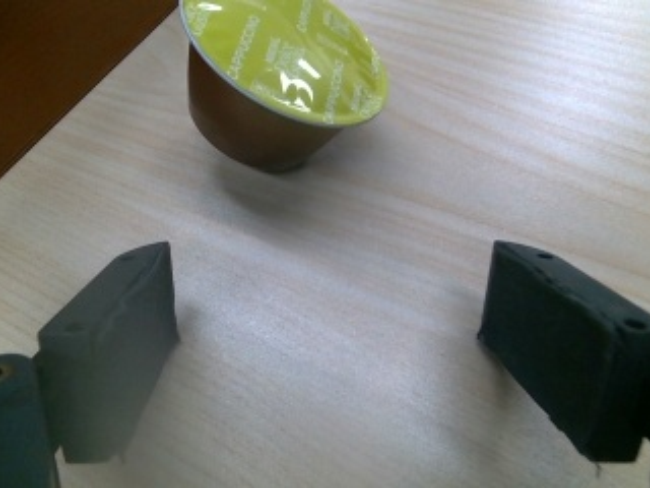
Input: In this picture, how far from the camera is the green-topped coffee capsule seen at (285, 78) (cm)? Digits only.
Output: 9.5
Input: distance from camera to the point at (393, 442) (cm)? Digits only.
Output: 9.5
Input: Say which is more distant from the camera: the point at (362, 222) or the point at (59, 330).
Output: point at (362, 222)
